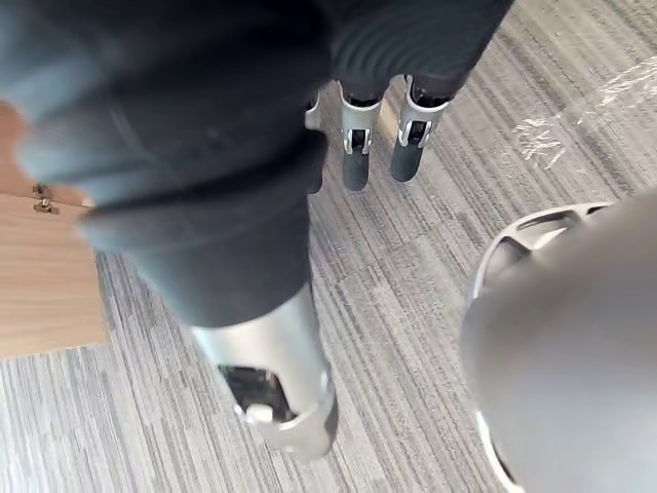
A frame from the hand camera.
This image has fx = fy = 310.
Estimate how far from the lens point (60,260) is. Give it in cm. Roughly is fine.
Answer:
89 cm
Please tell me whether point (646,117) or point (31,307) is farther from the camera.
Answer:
Point (31,307)
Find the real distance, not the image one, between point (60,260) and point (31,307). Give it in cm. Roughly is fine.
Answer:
15 cm
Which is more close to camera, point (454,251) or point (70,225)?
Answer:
Point (454,251)
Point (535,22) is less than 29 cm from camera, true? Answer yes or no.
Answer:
No
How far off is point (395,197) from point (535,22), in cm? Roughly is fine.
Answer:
36 cm
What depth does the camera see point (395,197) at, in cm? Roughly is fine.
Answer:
61 cm
